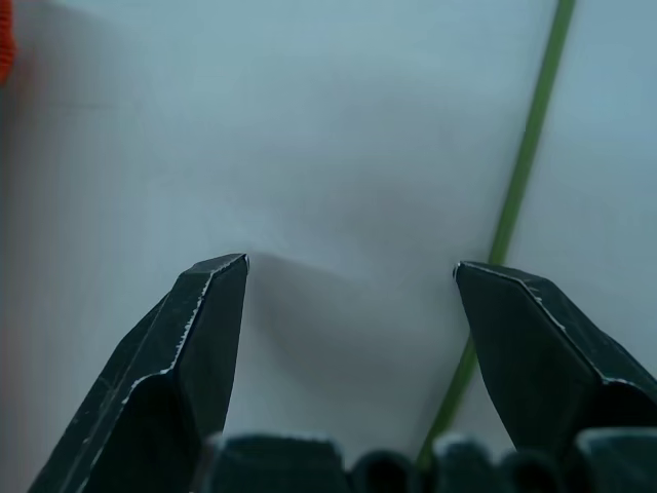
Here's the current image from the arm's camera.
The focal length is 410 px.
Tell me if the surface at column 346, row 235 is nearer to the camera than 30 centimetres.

Yep.

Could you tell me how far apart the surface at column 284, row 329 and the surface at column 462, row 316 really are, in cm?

4.6 centimetres.

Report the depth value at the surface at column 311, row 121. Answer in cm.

11.5 centimetres.

